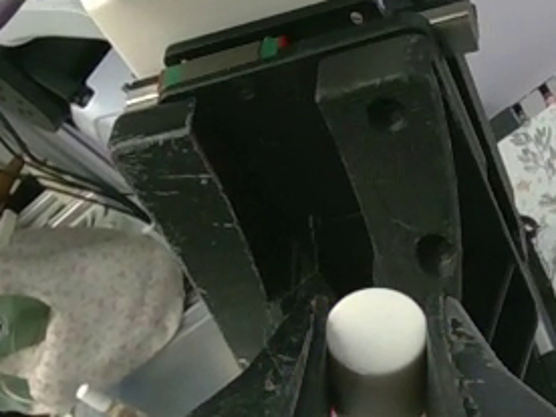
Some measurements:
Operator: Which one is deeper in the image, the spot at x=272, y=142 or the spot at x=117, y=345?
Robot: the spot at x=117, y=345
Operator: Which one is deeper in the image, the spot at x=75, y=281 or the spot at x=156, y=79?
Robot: the spot at x=75, y=281
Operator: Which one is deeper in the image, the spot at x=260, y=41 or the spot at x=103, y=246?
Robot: the spot at x=103, y=246
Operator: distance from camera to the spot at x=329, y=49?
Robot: 169 mm
